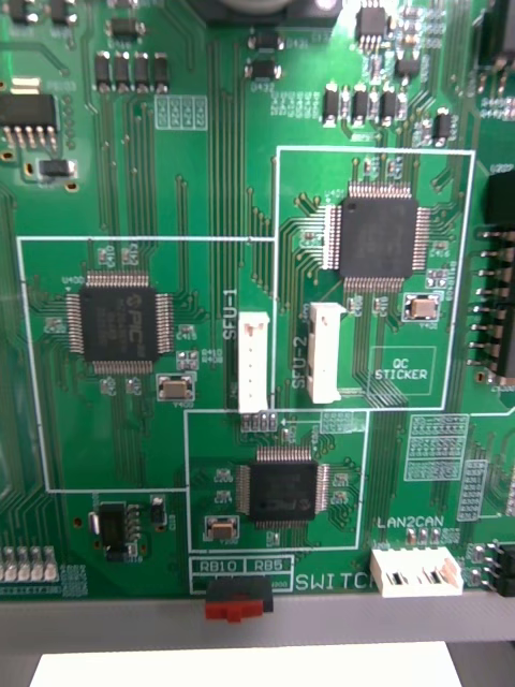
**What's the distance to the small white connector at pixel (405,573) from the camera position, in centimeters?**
6.4 centimeters

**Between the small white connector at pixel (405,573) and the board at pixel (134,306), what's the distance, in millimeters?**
56 millimeters

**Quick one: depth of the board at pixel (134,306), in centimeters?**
5.5 centimeters

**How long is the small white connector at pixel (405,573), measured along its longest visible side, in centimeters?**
1.3 centimeters

